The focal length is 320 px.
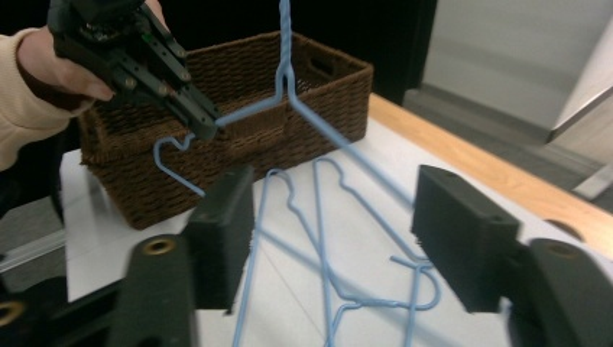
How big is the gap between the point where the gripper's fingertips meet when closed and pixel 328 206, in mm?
302

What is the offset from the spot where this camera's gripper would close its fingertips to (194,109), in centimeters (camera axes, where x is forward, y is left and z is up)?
(13.7, 9.7, 5.7)

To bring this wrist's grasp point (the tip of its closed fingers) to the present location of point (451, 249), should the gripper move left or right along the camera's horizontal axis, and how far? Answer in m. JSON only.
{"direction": "right", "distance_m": 0.029}

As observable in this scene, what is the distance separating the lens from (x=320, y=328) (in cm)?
29.3

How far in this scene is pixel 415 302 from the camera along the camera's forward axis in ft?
1.00

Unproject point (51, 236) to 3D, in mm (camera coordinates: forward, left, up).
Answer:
(1223, 999, -250)

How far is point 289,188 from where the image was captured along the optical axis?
0.44m

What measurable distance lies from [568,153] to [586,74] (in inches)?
13.95

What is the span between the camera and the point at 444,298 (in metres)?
0.31

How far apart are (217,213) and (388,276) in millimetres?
295

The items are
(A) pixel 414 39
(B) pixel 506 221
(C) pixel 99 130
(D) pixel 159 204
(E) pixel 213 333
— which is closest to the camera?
(B) pixel 506 221

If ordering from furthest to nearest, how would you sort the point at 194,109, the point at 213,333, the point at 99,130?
the point at 99,130 → the point at 213,333 → the point at 194,109

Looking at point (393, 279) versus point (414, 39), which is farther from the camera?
point (414, 39)

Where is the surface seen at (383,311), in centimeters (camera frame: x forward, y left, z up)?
(30.2, -7.5, -13.4)

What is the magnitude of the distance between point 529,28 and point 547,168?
63.1 cm

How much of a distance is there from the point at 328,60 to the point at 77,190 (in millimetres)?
438

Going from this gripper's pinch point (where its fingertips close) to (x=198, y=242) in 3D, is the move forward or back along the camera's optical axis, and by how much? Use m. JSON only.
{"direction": "back", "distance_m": 0.041}

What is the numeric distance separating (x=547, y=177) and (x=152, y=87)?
5.294 feet

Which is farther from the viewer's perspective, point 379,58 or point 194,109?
point 379,58

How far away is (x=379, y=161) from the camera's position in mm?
477

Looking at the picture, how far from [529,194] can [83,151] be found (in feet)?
1.83

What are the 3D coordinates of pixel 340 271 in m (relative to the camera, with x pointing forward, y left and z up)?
(0.338, -0.037, -0.106)

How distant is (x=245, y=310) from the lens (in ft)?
1.02

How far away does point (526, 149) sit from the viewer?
1.50 meters

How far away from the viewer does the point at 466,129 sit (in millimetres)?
1641

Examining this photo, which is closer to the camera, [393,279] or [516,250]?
[516,250]

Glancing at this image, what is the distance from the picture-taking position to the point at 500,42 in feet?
4.93
